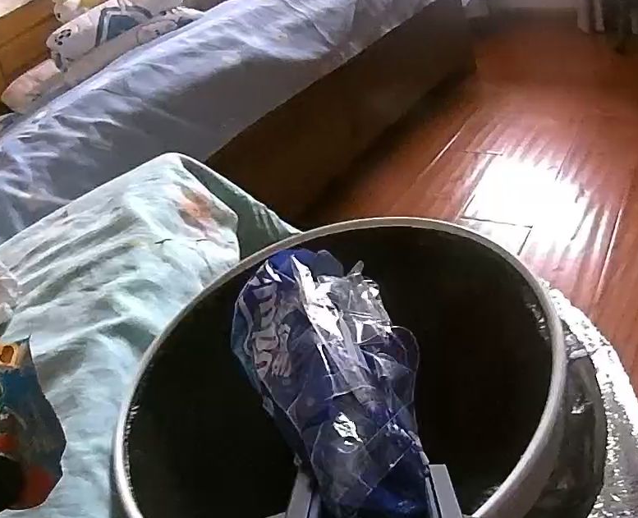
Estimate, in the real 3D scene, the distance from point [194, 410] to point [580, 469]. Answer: Roughly 19 centimetres.
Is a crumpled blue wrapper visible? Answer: Yep.
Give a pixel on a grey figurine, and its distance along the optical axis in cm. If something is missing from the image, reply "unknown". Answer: unknown
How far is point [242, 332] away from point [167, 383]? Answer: Roughly 11 centimetres.
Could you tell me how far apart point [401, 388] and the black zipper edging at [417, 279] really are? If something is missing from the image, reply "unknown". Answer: unknown
